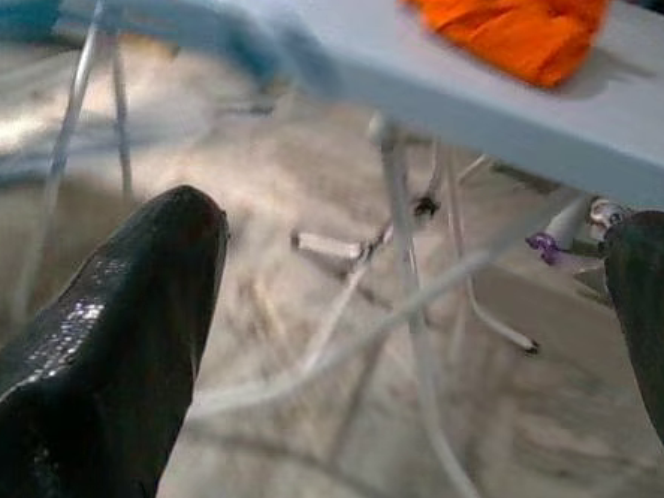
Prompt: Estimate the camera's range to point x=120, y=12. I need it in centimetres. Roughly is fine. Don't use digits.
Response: fifty centimetres

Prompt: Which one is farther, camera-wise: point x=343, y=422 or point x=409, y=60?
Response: point x=343, y=422

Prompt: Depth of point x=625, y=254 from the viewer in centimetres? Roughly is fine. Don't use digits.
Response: nine centimetres

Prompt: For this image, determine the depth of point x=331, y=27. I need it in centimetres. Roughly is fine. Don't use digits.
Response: forty-nine centimetres

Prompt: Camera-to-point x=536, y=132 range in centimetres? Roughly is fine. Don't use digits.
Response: forty-five centimetres

